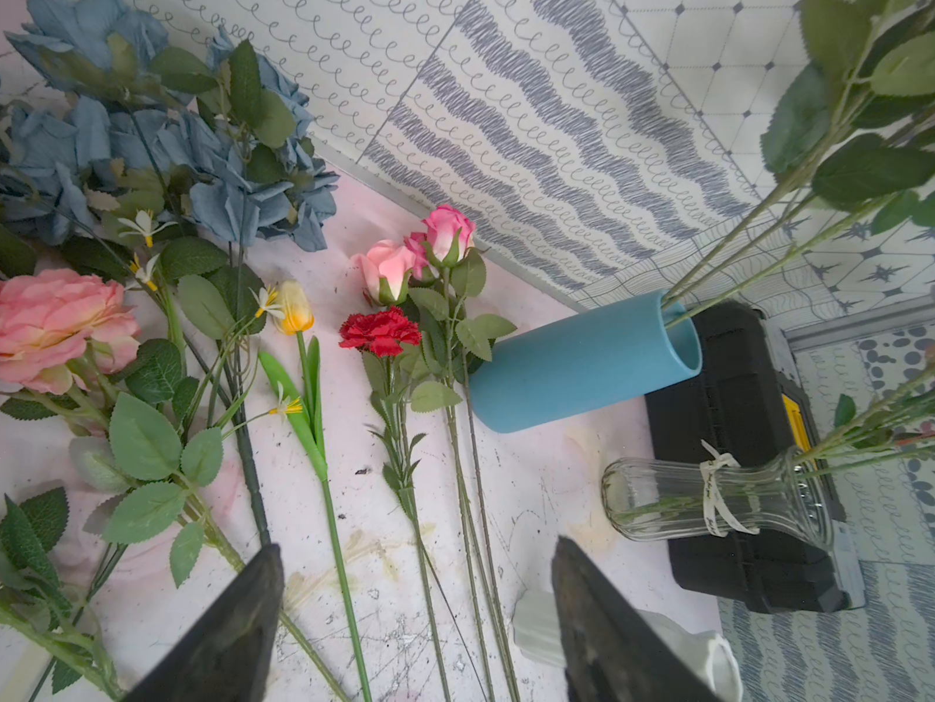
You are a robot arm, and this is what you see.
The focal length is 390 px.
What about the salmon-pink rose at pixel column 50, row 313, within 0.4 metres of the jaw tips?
Yes.
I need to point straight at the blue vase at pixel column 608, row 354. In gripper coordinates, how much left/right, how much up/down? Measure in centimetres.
It's 16.0 centimetres to the right and 7.1 centimetres down.
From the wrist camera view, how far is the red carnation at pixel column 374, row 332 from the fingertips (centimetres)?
Distance is 24.8 centimetres.
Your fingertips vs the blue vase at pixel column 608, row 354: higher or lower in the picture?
The fingertips are lower in the picture.
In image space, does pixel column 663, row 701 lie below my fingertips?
Yes.
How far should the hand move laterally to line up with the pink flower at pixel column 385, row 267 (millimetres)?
It's 31 millimetres to the left.
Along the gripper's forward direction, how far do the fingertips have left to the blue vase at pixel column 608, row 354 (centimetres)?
Roughly 22.8 centimetres.
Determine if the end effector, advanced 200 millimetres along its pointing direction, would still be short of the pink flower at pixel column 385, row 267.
Yes.
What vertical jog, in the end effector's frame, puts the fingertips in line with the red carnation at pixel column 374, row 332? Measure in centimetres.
It's 5.6 centimetres down in the gripper's frame.
